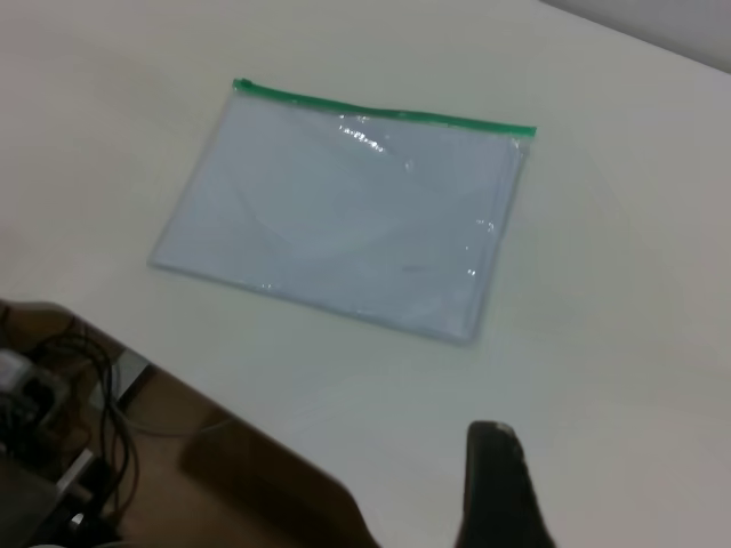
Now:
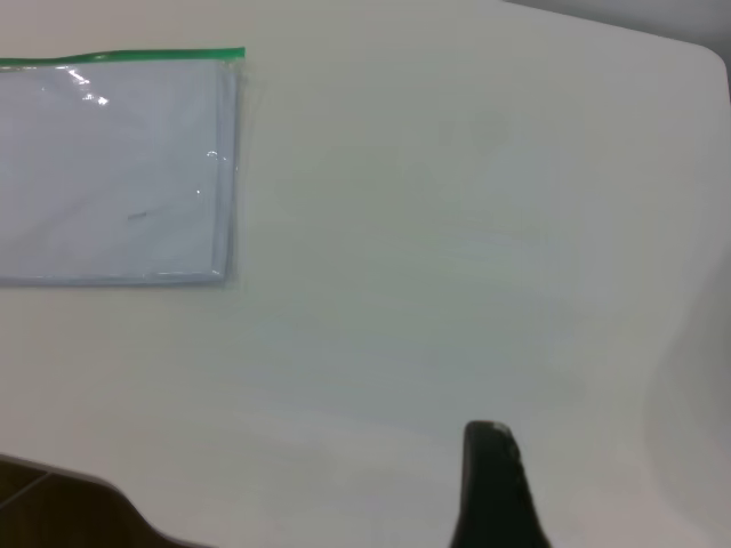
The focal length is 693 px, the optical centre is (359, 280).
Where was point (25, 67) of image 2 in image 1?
[349, 114]
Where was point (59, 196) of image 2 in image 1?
[355, 237]
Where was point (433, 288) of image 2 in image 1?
[659, 402]
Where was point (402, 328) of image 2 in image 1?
[619, 433]
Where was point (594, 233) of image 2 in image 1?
out of view
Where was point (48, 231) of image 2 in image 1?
[341, 265]
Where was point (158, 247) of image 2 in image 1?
[421, 300]
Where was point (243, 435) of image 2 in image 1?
[457, 485]
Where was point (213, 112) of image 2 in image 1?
[493, 183]
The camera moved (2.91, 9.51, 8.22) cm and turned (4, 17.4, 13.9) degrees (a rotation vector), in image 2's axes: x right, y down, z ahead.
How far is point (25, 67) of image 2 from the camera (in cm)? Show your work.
Same point in image 1: (349, 114)
Lens distortion: small
With the camera's turn undone = (349, 114) rotated by (-4, -17.4, -13.9) degrees = (98, 190)
Shift in y = 190 - 67 = 123 px
Pixels from centre = 190 - 280 = -90 px
Depth = (focal length * move down - pixels from centre * move ahead) / shift = (693 * 9.51 - (-90) * 8.22) / 123 = (6590.43 - (-739.8)) / 123 = 7330.23 / 123 = 59.6 cm
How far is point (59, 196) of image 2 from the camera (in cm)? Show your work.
Same point in image 1: (355, 237)
Lens distortion: small
With the camera's turn undone = (355, 237) rotated by (-4, -17.4, -13.9) degrees = (135, 313)
Shift in y = 313 - 196 = 117 px
Pixels from centre = 313 - 280 = 33 px
Depth = (focal length * move down - pixels from centre * move ahead) / shift = (693 * 9.51 - 33 * 8.22) / 117 = (6590.43 - 271.26) / 117 = 6319.17 / 117 = 54.0 cm
